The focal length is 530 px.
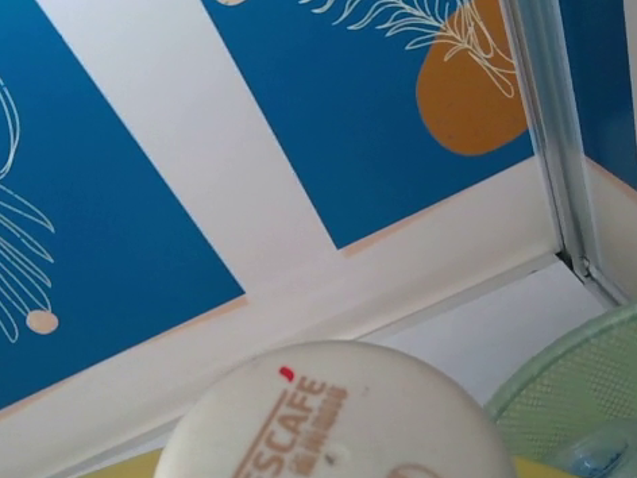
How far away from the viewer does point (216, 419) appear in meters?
0.062

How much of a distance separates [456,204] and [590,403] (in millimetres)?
410

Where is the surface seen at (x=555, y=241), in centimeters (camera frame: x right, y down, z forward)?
(30.1, 0.3, 66.6)

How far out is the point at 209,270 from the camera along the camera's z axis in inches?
24.41

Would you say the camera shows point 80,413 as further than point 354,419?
Yes

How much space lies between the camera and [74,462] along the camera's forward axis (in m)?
0.749

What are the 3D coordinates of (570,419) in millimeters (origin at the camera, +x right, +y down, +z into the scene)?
(113, 81, 229)

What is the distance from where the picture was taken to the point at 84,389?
0.685 metres

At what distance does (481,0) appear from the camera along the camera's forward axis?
50.8cm

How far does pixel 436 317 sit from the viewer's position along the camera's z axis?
652 millimetres

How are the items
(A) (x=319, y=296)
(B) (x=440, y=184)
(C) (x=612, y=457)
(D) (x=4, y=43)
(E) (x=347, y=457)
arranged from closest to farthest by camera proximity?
(E) (x=347, y=457), (C) (x=612, y=457), (D) (x=4, y=43), (B) (x=440, y=184), (A) (x=319, y=296)

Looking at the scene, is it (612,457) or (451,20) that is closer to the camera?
(612,457)

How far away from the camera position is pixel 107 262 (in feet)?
1.957

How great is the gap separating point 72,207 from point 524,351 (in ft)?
1.644

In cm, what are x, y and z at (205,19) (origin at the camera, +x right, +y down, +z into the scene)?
(-10.0, -19.5, 48.5)

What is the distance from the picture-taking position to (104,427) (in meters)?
0.723

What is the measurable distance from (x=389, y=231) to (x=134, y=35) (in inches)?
13.15

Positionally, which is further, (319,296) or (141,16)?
(319,296)

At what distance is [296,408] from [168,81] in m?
0.495

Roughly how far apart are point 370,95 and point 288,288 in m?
0.248

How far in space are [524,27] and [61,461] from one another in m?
0.803

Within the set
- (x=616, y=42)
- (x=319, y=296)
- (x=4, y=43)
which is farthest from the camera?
(x=319, y=296)

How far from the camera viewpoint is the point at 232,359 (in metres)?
0.694
